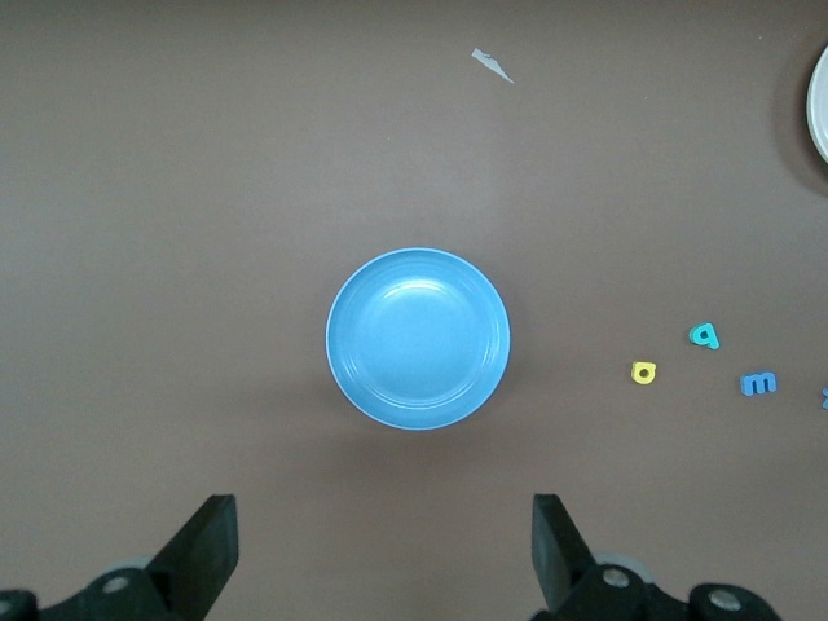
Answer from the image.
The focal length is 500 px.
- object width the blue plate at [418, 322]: 7.7 inches
